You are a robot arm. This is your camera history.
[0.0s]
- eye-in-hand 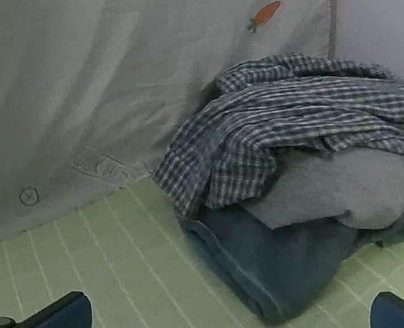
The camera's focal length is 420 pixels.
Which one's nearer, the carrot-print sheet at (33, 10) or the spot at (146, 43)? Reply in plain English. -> Looks like the carrot-print sheet at (33, 10).
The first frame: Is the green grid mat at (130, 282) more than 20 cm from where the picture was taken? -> Yes
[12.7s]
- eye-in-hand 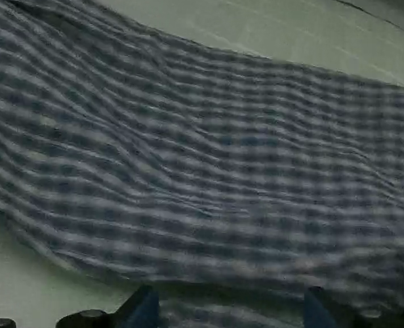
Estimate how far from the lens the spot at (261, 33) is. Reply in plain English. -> Maybe 28.9 cm.
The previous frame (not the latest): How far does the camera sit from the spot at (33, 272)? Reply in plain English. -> The depth is 45.1 cm.
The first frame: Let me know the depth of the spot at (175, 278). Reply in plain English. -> Depth: 40.8 cm.
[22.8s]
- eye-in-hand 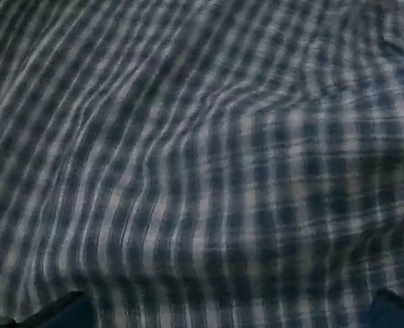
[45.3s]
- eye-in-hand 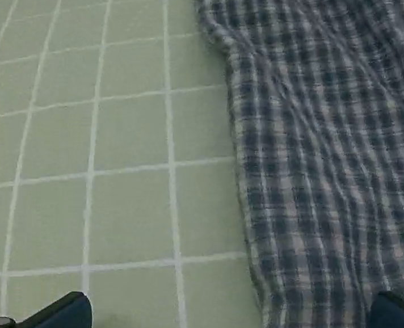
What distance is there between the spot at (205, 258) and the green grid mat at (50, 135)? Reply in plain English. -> About 10.6 cm.
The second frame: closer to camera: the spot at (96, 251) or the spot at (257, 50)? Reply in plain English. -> The closer one is the spot at (96, 251).
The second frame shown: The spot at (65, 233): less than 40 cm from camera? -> Yes
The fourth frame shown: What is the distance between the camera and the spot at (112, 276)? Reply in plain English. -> Roughly 16.7 cm.
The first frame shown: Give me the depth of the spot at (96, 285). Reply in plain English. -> Estimated at 41.2 cm.
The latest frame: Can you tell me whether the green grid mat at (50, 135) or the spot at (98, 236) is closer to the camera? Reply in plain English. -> The spot at (98, 236), by the look of it.
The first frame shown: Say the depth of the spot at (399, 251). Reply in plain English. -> The camera is 40.1 cm from the spot at (399, 251).
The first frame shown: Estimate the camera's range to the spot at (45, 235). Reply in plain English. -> 49.4 cm from the camera.
